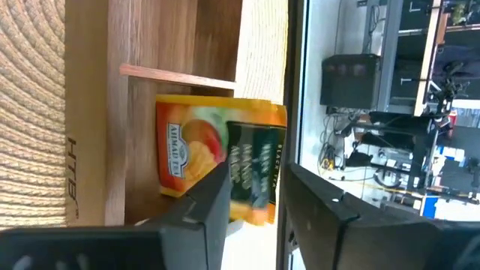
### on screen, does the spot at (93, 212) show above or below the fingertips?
below

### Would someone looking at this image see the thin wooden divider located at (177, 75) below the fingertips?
no

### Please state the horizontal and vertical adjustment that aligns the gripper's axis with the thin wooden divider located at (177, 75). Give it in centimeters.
left 4 cm, then up 4 cm

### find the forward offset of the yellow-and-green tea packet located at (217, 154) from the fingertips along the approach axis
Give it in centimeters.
around 2 cm

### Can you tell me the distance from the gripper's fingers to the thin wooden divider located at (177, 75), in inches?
around 2 in

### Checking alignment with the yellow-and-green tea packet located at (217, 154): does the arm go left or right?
left

